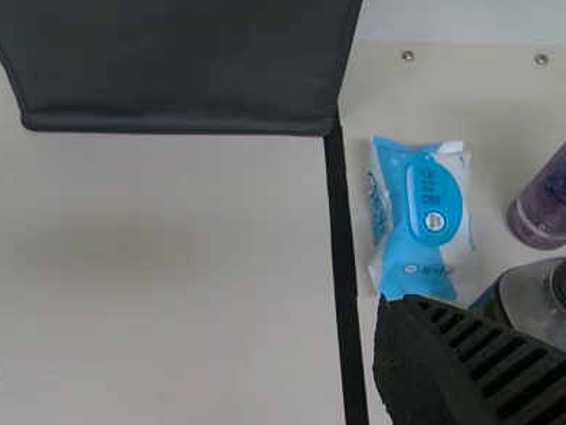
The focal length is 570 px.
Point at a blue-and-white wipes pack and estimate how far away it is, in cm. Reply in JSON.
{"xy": [417, 184], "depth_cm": 44.6}
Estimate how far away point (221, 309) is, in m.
0.467
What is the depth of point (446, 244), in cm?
43.4
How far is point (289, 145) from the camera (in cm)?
53.8
